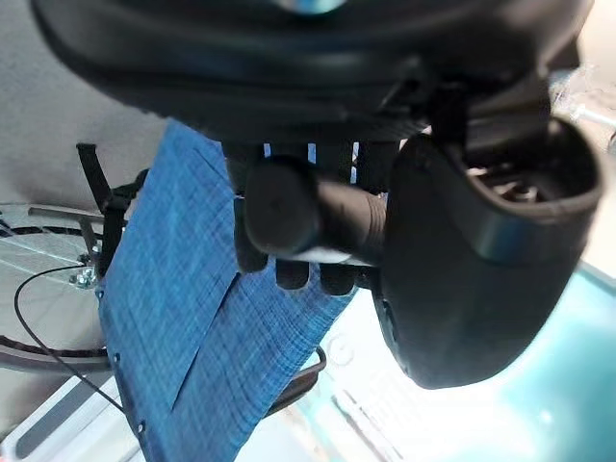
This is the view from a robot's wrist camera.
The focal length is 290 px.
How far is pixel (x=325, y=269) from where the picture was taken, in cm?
13.2cm
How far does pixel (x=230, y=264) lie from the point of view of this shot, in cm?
24.8cm
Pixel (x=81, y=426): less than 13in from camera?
no
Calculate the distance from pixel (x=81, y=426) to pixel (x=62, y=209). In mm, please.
647mm
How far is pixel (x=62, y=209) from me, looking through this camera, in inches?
27.5in
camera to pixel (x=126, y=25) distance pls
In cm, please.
4.1cm
